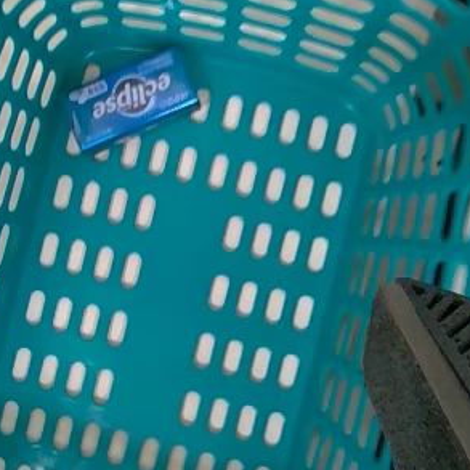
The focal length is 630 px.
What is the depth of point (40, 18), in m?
0.337
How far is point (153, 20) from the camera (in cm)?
35.7
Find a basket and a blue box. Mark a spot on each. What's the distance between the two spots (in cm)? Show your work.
Basket: pixel (137, 445), depth ≈ 39.6 cm
Blue box: pixel (122, 103), depth ≈ 37.3 cm
Difference in the image plane ≈ 21.1 cm
Depth difference = 39.6 - 37.3 = 2.3 cm
Straight-line distance = sqrt(difference in the image plane^2 + depth difference^2) = sqrt(21.1^2 + 2.3^2) = 21.2 cm
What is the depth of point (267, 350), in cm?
39.4
